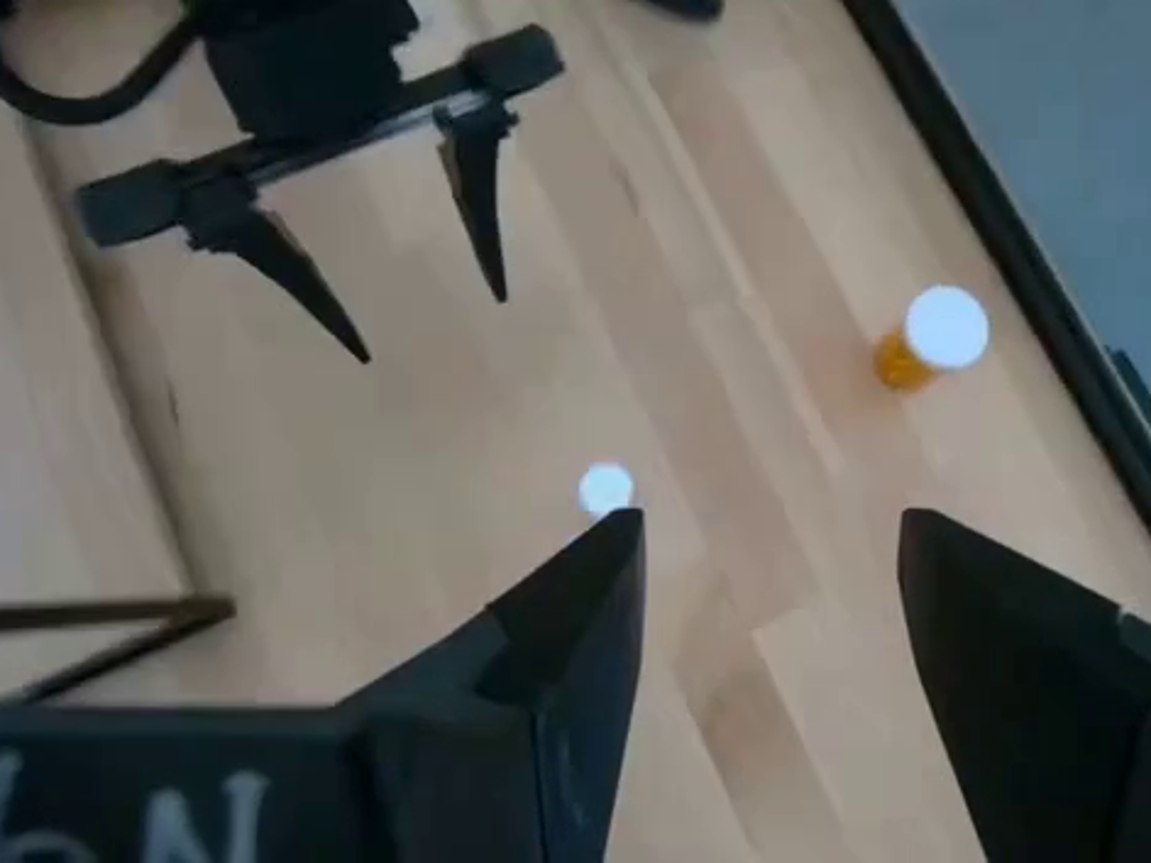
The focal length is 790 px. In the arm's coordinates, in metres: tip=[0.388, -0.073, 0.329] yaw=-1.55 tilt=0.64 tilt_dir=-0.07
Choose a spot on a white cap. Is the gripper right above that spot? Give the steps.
White cap: pixel (944, 321)
Where the gripper would land: (665, 617)
Offset right in the picture ≈ 0.146 m
Offset up in the picture ≈ 0.152 m
Picture right, in the arm's axes = (cos(yaw), sin(yaw)) = (cos(-1.55), sin(-1.55)) = (0.021, -1.000)
Picture up, in the arm's axes = (-sin(yaw), cos(yaw)) = (1.000, 0.021)
Move = offset right × picture right + offset up × picture up = 0.146 × (0.021, -1.000) + 0.152 × (1.000, 0.021) = (0.155, -0.143) m
Target = tip + move = (0.388, -0.073) + (0.155, -0.143) = (0.543, -0.216) m
Length of the move = √(0.155² + (-0.143)²) = 0.211 m
Lined up (within 0.02 m)? 0.211 ≥ 0.02, so no
